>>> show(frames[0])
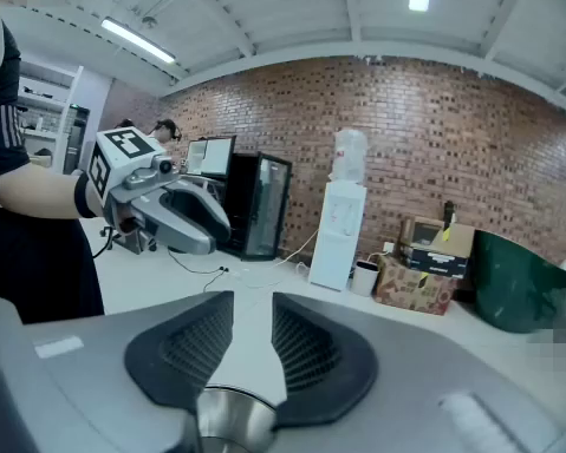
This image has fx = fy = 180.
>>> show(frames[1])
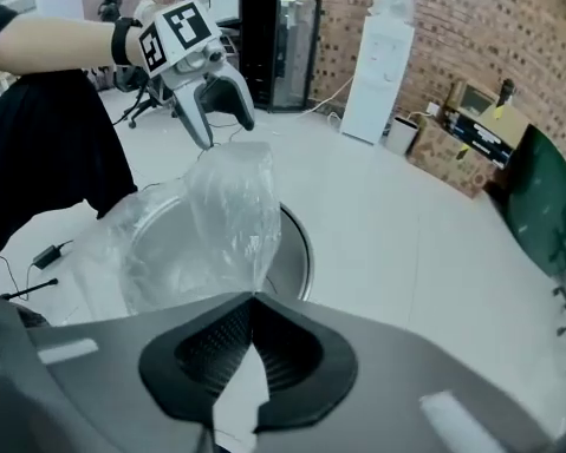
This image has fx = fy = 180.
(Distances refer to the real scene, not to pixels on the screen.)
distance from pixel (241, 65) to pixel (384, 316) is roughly 2.0 meters
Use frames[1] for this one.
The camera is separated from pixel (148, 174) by 0.7 meters.
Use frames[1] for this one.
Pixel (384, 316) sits 0.5 meters from the camera.
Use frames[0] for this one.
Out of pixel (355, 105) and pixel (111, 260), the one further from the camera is pixel (355, 105).
